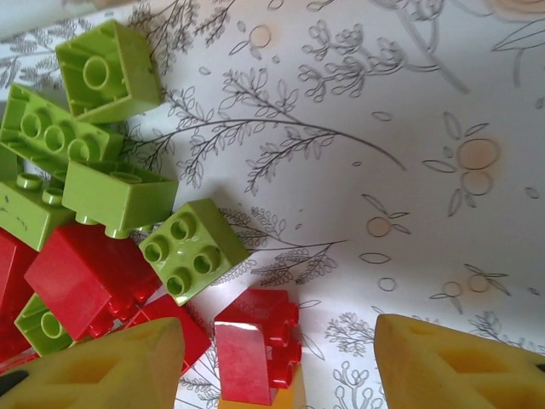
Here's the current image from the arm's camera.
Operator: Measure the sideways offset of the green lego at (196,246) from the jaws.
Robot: left 3.2 cm
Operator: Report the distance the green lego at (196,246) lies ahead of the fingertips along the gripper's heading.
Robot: 4.2 cm
